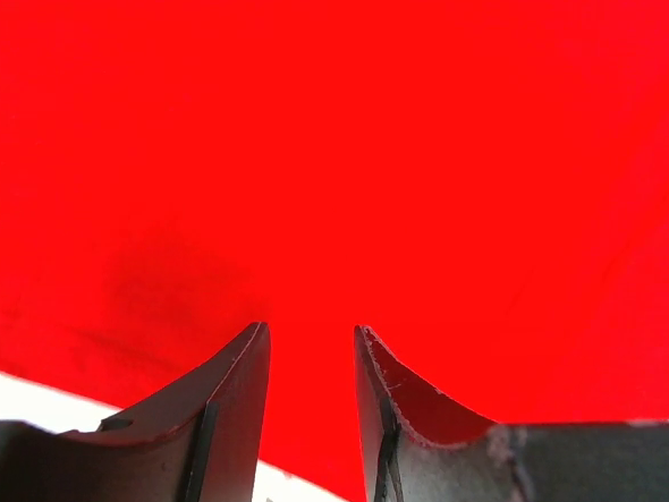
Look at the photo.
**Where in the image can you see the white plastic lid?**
Not in the image

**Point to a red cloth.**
column 340, row 154

